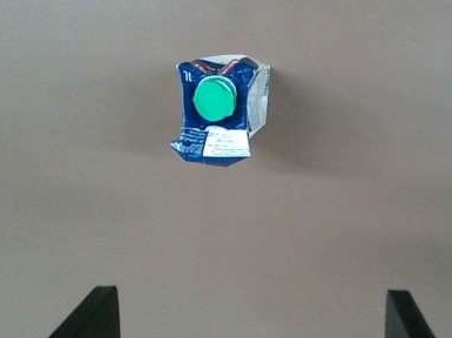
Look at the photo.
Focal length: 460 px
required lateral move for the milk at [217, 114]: Left
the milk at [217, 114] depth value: 34 cm
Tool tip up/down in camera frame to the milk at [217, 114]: Up
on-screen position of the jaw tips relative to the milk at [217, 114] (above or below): Below
